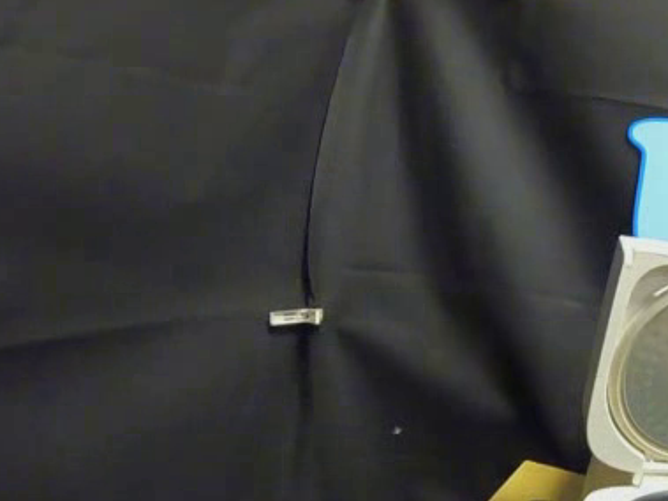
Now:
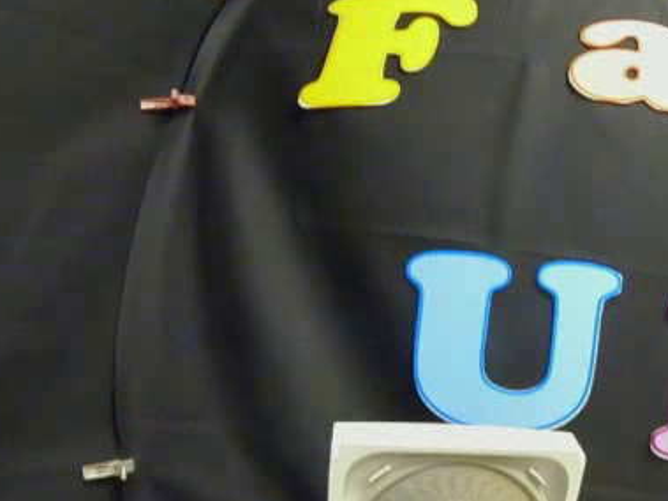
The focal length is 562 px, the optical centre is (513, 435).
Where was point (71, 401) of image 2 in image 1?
[259, 248]
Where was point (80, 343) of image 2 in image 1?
[273, 193]
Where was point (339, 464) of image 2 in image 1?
[630, 273]
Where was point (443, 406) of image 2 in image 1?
hidden
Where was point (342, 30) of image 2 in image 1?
out of view
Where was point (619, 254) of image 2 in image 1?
out of view
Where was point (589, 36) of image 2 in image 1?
out of view
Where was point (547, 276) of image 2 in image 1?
out of view
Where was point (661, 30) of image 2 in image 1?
out of view
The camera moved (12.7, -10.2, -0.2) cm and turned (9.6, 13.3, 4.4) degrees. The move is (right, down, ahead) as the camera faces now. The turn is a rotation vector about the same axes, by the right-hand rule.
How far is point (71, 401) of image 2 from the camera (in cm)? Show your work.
Match in image 1: (259, 248)
Lens distortion: too large to triangulate
Depth ≈ 70.4 cm
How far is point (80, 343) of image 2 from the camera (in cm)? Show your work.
Match in image 1: (273, 193)
Lens distortion: too large to triangulate
Depth ≈ 70.6 cm
